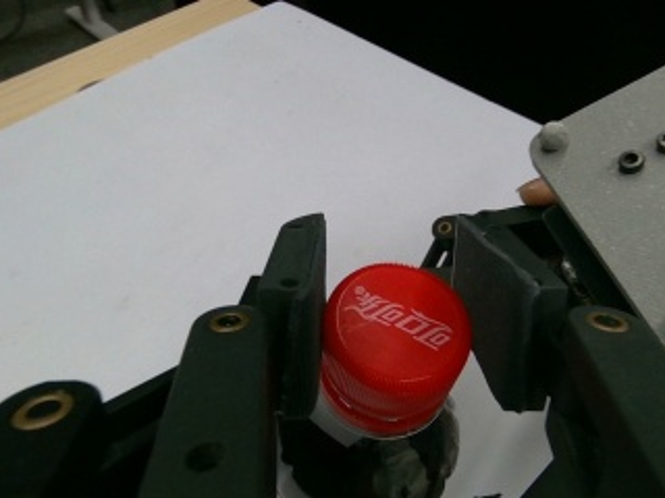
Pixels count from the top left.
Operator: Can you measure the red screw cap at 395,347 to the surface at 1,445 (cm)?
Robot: My estimate is 6.9 centimeters.
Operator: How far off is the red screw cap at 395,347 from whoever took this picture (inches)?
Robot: It's about 3.9 inches away.
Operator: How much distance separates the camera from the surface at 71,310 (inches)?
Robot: 11.9 inches from the camera.
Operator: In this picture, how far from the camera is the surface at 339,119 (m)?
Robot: The camera is 0.427 meters from the surface at 339,119.
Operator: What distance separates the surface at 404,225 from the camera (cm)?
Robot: About 35.9 centimeters.
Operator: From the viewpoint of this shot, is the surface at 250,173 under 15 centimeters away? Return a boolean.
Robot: False
